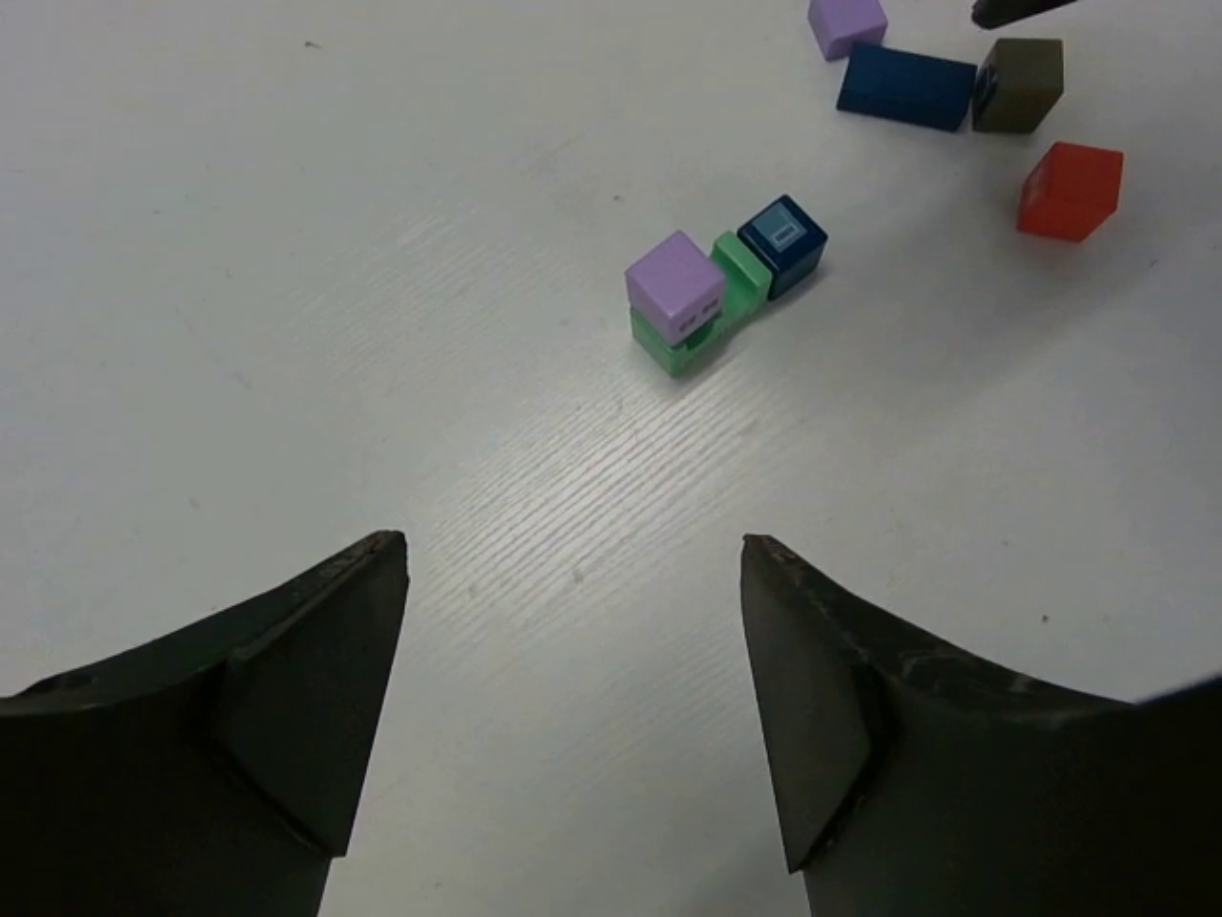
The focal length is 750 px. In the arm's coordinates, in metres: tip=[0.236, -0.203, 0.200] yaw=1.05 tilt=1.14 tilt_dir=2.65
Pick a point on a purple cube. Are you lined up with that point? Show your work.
Purple cube: pixel (676, 285)
Where the gripper would land if lowered vertically: (612, 609)
Offset right in the picture ≈ 0.029 m
Offset up in the picture ≈ 0.123 m
Picture right, in the arm's axes = (cos(yaw), sin(yaw)) = (cos(1.05), sin(1.05)) = (0.498, 0.867)
Picture up, in the arm's axes = (-sin(yaw), cos(yaw)) = (-0.867, 0.498)
Move = offset right × picture right + offset up × picture up = 0.029 × (0.498, 0.867) + 0.123 × (-0.867, 0.498) = (-0.092, 0.086) m
New position = tip + move = (0.236, -0.203) + (-0.092, 0.086) = (0.144, -0.117) m
Distance to move = √((-0.092)² + 0.086²) = 0.126 m
Lined up (within 0.02 m)? 0.126 ≥ 0.02, so no
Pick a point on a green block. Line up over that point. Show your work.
Green block: pixel (749, 281)
Where the gripper would land if lowered vertically: (612, 609)
Offset right in the picture ≈ 0.062 m
Offset up in the picture ≈ 0.141 m
Picture right, in the arm's axes = (cos(yaw), sin(yaw)) = (cos(1.05), sin(1.05)) = (0.498, 0.867)
Picture up, in the arm's axes = (-sin(yaw), cos(yaw)) = (-0.867, 0.498)
Move = offset right × picture right + offset up × picture up = 0.062 × (0.498, 0.867) + 0.141 × (-0.867, 0.498) = (-0.091, 0.124) m
New position = tip + move = (0.236, -0.203) + (-0.091, 0.124) = (0.145, -0.079) m
Distance to move = √((-0.091)² + 0.124²) = 0.154 m
Lined up before the move (within 0.02 m)? 0.154 ≥ 0.02, so no
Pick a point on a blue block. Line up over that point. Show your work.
Blue block: pixel (892, 85)
Where the gripper would land if lowered vertically: (612, 609)
Offset right in the picture ≈ 0.137 m
Offset up in the picture ≈ 0.247 m
Picture right, in the arm's axes = (cos(yaw), sin(yaw)) = (cos(1.05), sin(1.05)) = (0.498, 0.867)
Picture up, in the arm's axes = (-sin(yaw), cos(yaw)) = (-0.867, 0.498)
Move = offset right × picture right + offset up × picture up = 0.137 × (0.498, 0.867) + 0.247 × (-0.867, 0.498) = (-0.146, 0.242) m
New position = tip + move = (0.236, -0.203) + (-0.146, 0.242) = (0.090, 0.039) m
Distance to move = √((-0.146)² + 0.242²) = 0.283 m
Lined up before the move (within 0.02 m)? 0.283 ≥ 0.02, so no
